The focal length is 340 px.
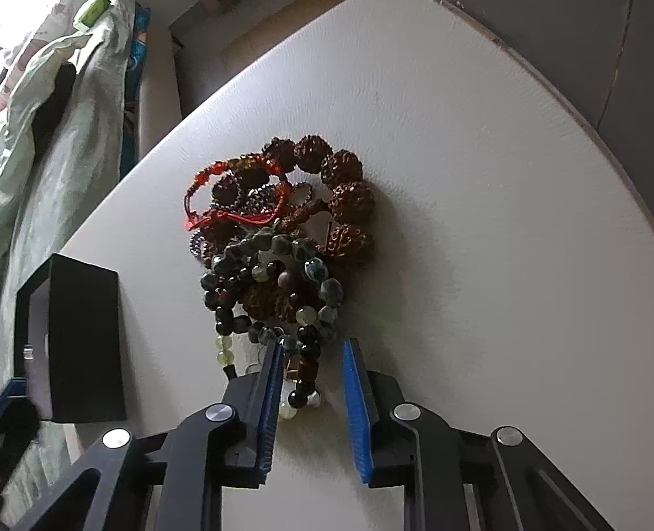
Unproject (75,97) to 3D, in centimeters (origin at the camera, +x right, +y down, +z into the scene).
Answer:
(-52.5, -35.7, 50.5)

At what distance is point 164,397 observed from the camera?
0.180 meters

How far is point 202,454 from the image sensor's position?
60 millimetres

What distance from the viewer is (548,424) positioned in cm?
9.6

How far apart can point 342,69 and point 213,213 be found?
11.3 centimetres

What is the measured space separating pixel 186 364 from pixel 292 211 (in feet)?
0.354

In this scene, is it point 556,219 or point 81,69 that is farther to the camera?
point 81,69

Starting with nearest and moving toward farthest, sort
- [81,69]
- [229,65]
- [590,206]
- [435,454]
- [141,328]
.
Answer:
[435,454] < [590,206] < [141,328] < [81,69] < [229,65]

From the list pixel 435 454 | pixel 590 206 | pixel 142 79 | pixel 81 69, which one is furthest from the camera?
pixel 142 79

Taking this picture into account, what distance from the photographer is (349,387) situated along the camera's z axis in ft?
0.319

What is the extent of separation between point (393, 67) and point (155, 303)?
0.204 meters

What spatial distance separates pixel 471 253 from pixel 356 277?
4.9 cm

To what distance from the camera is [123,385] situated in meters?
0.200

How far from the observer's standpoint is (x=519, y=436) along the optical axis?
6.4 centimetres

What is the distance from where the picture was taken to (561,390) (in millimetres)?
97

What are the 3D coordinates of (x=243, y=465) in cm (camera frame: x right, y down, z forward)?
(-1.8, 4.5, 6.5)

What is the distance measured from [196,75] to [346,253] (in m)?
1.284

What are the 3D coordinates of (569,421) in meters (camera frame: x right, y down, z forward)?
(0.091, 0.057, 0.092)

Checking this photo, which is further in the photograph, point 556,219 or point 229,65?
point 229,65

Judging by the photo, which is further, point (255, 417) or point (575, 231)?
point (575, 231)

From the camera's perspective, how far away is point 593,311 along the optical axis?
9.7cm

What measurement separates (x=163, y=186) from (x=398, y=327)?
196mm

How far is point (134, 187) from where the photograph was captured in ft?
0.816
